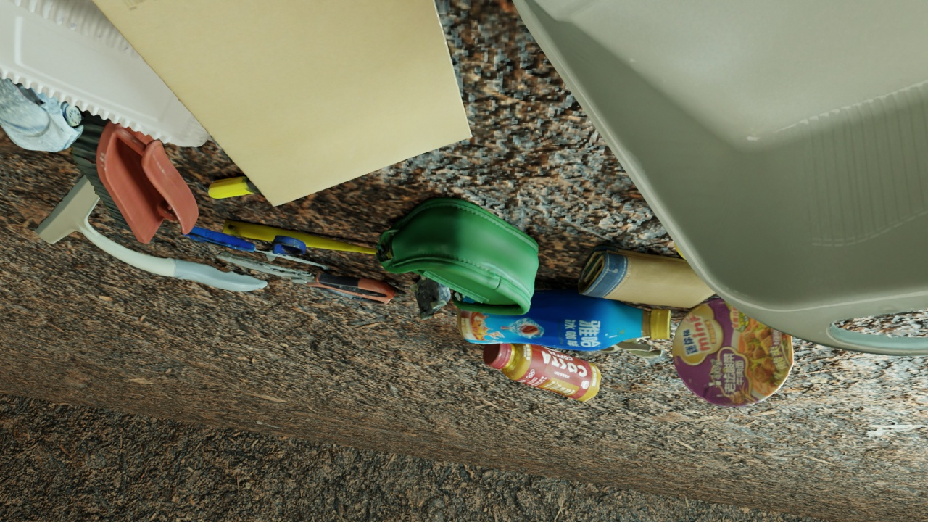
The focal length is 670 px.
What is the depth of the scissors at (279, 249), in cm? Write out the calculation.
Opposite edges: (187, 234), (326, 266)
Real span across the line of sight ~ 14.7 cm
Span in pixels = sqrt((326 - 187)**2 + (266 - 234)**2) = 143 px
Depth = focal length * real span / span in pixels = 670 * 14.7 / 143 = 68.9 cm
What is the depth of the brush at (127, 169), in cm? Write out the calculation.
Opposite edges: (105, 120), (185, 234)
Real span across the line of sight ~ 11.4 cm
Span in pixels = sqrt((185 - 105)**2 + (234 - 120)**2) = 139 px
Depth = focal length * real span / span in pixels = 670 * 11.4 / 139 = 54.9 cm
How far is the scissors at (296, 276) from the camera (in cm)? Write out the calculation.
Opposite edges: (217, 258), (394, 291)
Real span across the line of sight ~ 19.9 cm
Span in pixels = sqrt((394 - 217)**2 + (291 - 258)**2) = 180 px
Depth = focal length * real span / span in pixels = 670 * 19.9 / 180 = 74.1 cm
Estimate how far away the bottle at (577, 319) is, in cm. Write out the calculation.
Opposite edges: (457, 312), (670, 327)
Real span across the line of sight ~ 22.3 cm
Span in pixels = sqrt((670 - 457)**2 + (327 - 312)**2) = 214 px
Depth = focal length * real span / span in pixels = 670 * 22.3 / 214 = 69.8 cm
